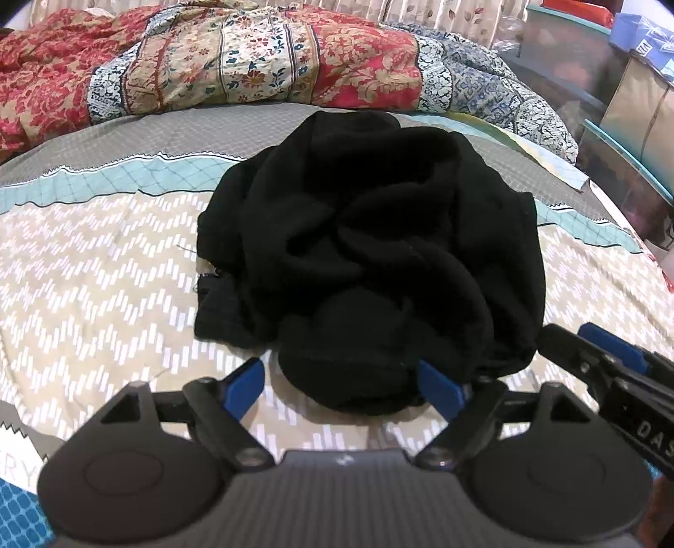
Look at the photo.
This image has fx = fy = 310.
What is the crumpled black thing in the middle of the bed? It is a bunched-up piece of black fabric, possibly a garment.
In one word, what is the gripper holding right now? Nothing
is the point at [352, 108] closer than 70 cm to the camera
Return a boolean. True
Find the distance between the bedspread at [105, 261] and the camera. 21.6 cm
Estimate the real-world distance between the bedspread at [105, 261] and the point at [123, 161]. 20.1 cm
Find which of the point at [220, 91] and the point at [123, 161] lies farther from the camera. The point at [220, 91]
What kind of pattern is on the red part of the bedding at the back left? A floral pattern
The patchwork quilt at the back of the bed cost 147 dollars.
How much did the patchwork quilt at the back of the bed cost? The patchwork quilt cost 147 dollars.
